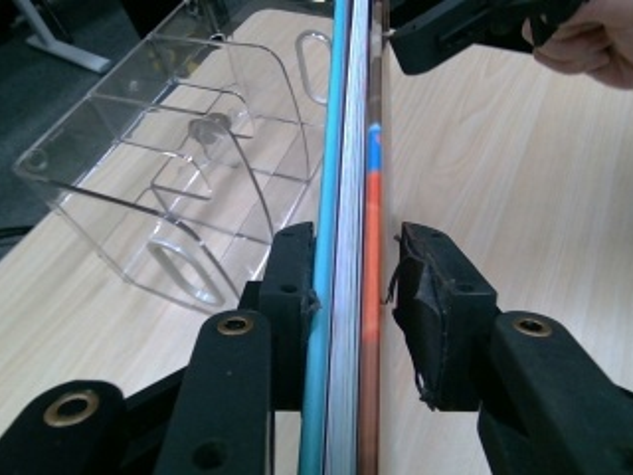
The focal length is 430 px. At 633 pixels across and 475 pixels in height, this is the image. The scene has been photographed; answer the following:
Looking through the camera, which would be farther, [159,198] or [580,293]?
[159,198]

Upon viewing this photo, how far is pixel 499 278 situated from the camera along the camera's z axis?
1.141ft

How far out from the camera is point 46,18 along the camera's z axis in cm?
189.8

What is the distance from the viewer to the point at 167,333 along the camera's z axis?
353 millimetres

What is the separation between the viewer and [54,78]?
172.4cm

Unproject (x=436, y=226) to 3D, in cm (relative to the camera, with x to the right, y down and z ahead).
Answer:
(10.7, -1.0, 38.3)

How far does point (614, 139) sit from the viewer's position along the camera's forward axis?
0.417 metres

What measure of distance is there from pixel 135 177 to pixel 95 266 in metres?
0.110

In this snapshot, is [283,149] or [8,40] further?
[8,40]

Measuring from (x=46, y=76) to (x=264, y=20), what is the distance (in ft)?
5.179

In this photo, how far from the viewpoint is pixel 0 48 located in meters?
1.903

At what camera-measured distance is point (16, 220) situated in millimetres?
1304

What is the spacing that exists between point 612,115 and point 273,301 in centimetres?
49.4

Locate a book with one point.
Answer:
[351, 149]

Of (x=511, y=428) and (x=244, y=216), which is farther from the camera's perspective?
(x=244, y=216)

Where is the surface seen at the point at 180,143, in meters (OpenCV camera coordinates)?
(-0.145, -0.101, 0.461)

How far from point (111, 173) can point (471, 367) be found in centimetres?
47.2

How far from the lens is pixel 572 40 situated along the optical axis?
234mm
